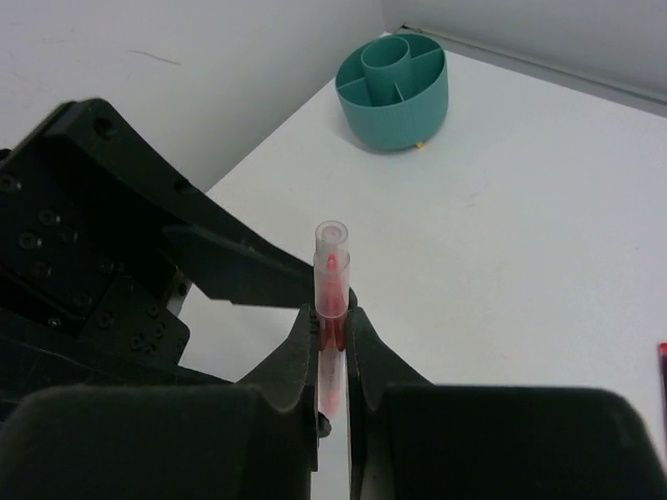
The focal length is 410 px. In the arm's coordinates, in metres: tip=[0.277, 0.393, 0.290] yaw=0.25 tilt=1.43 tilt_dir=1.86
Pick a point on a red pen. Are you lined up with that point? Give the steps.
Red pen: at (329, 266)
Going straight down, the gripper lands at: (424, 444)
Offset right in the image ≈ 0.009 m, after correcting for the viewing angle (in raw pixels, the point is left of the landing spot)
Offset up in the image ≈ 0.000 m
Image right, in the arm's axes = (cos(yaw), sin(yaw)) = (cos(0.25), sin(0.25)) = (0.969, 0.247)
Image up, in the arm's axes = (-sin(yaw), cos(yaw)) = (-0.247, 0.969)
Move = offset right × image right + offset up × image up = 0.009 × (0.969, 0.247) + 0.000 × (-0.247, 0.969) = (0.009, 0.002) m
Target = tip + move = (0.277, 0.393) + (0.009, 0.002) = (0.286, 0.395) m
Length of the move = √(0.009² + 0.002²) = 0.009 m
Lined up (within 0.02 m)? 0.009 < 0.02, so yes
